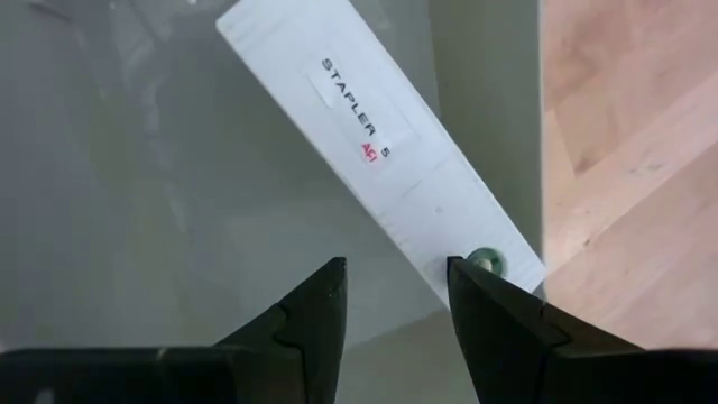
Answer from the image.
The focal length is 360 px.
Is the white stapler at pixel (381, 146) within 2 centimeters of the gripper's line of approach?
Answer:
No.
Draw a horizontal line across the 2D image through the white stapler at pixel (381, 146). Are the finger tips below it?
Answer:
Yes.
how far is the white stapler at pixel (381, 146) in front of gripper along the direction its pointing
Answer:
7 millimeters.
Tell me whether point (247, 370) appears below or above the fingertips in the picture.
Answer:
Below.
